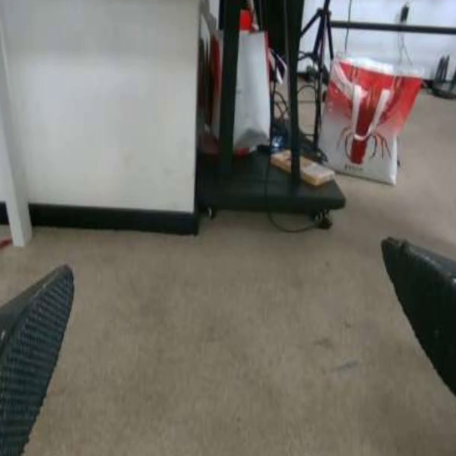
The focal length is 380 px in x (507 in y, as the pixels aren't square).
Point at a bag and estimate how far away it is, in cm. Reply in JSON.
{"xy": [371, 94], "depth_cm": 124.0}
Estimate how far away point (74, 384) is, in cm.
61.9
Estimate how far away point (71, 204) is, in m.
0.97
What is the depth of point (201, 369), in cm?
65.0
